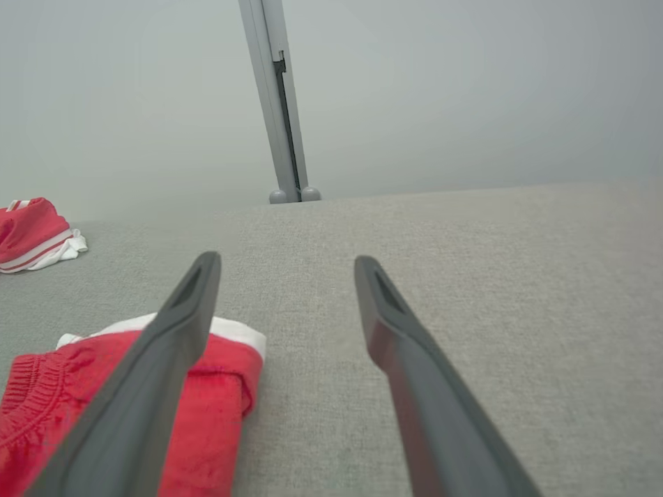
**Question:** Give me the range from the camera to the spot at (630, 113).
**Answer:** 58.0 centimeters.

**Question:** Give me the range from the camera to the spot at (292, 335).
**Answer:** 24.2 centimeters.

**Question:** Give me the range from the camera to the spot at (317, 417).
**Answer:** 19.4 centimeters.

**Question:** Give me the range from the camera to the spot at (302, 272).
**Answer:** 29.8 centimeters.

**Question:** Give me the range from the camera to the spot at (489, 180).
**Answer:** 67.1 centimeters.

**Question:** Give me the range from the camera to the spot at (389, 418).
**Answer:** 19.2 centimeters.

